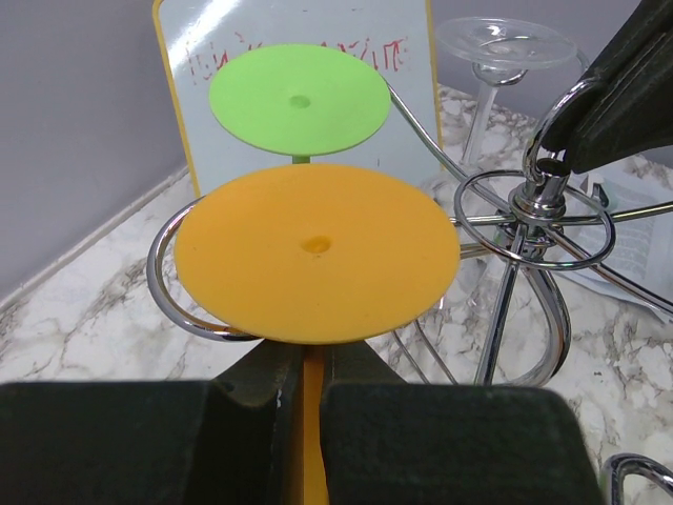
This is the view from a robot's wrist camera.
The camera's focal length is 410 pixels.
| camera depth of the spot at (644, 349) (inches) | 19.8 |
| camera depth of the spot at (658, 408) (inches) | 17.9 |
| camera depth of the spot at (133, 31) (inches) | 18.1 |
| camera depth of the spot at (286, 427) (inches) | 2.6 |
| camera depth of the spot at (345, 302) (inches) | 3.6 |
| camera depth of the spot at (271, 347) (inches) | 3.9 |
